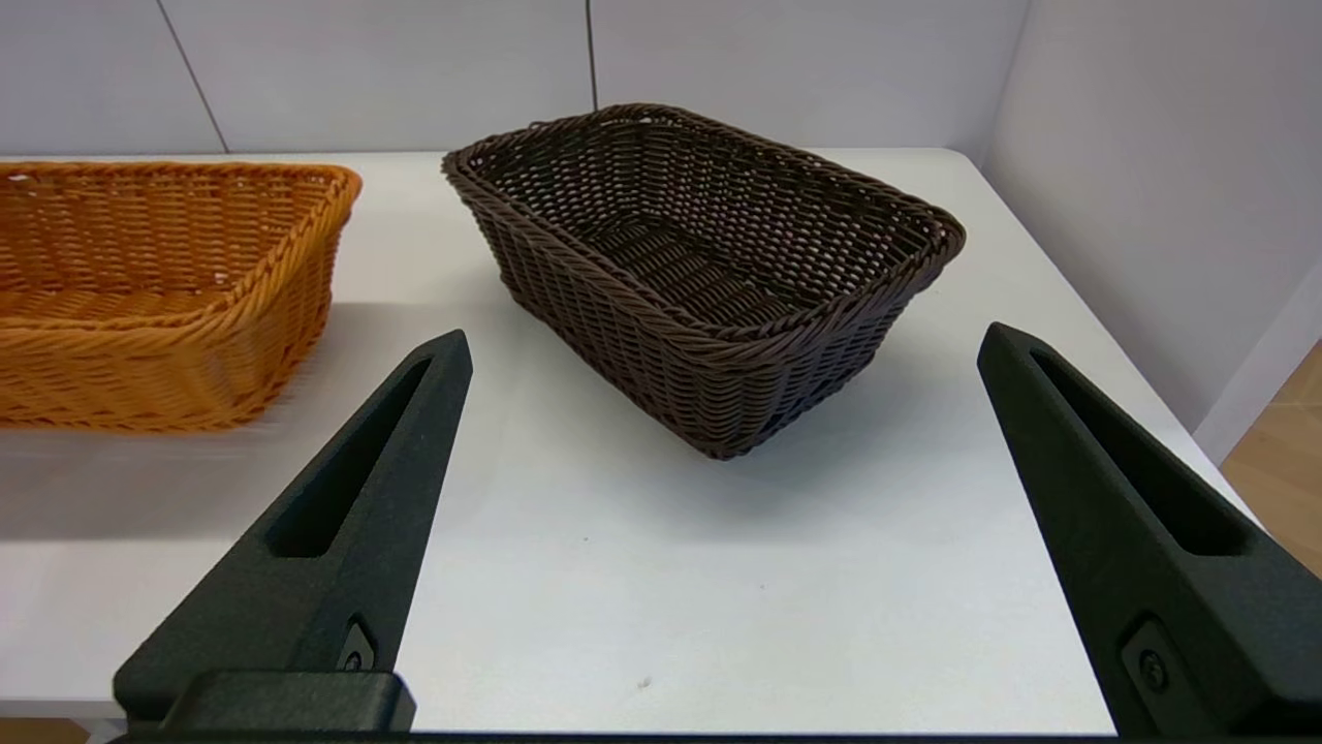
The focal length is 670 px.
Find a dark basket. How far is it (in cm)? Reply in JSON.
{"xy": [702, 249], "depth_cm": 49.9}
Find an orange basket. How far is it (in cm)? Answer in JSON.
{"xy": [156, 280], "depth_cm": 47.1}
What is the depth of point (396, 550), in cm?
8.9
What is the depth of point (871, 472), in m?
0.341
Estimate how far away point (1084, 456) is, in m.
0.091
